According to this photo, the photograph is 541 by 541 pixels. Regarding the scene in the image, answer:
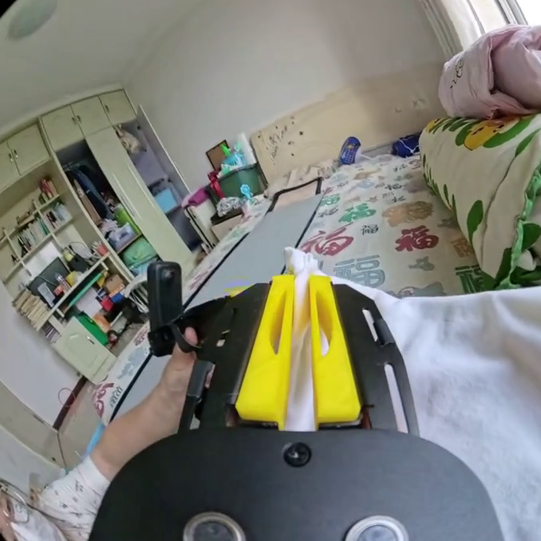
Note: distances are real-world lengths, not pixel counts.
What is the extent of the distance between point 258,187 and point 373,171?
181.7cm

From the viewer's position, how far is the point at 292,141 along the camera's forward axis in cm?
276.5

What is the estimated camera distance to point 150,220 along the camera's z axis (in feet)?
12.083

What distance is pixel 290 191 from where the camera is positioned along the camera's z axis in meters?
2.519

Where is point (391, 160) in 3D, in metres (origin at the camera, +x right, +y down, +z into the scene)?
(1.146, -1.095, 1.848)

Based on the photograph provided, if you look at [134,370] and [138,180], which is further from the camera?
[138,180]

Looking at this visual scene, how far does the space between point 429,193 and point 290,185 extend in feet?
5.898

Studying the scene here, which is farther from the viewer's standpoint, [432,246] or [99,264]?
[99,264]

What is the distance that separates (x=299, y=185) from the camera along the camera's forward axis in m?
2.514

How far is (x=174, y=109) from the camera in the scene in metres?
3.035

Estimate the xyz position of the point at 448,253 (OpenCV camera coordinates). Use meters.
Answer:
(0.615, -0.069, 0.627)

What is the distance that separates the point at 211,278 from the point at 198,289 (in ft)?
0.373

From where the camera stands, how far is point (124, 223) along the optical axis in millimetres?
3439

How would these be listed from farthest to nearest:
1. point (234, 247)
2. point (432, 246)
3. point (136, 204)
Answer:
point (136, 204) → point (234, 247) → point (432, 246)

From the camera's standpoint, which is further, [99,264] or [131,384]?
[99,264]

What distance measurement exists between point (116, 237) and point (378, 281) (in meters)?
3.930

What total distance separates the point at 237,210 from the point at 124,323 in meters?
2.888

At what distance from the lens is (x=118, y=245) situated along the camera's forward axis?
328.6 cm

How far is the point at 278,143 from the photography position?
286.5cm

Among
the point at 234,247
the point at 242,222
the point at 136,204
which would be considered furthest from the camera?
the point at 136,204

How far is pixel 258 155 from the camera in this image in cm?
308.8

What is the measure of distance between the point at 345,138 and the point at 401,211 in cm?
197.2

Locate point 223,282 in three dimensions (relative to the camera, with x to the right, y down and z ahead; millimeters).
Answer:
(-285, 68, 1356)
